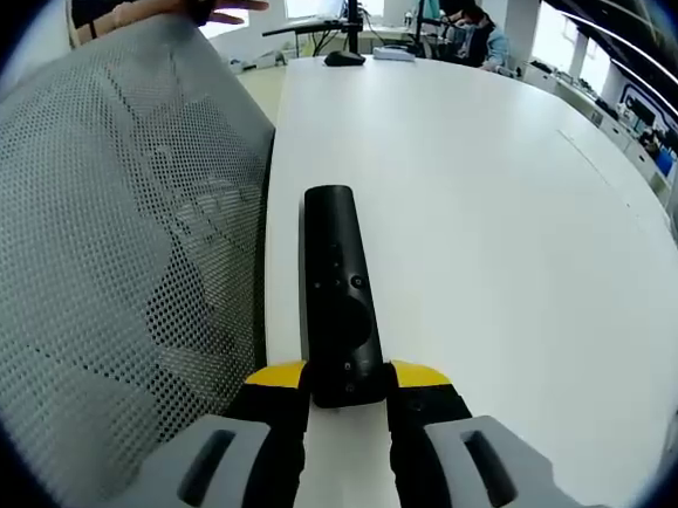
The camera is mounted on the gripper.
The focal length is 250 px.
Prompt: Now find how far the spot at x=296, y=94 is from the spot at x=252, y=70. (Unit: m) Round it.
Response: 3.96 m.

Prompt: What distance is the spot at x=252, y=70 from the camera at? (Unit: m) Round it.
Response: 2.96 m.

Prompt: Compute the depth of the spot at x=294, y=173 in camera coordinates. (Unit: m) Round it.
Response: 0.22 m.

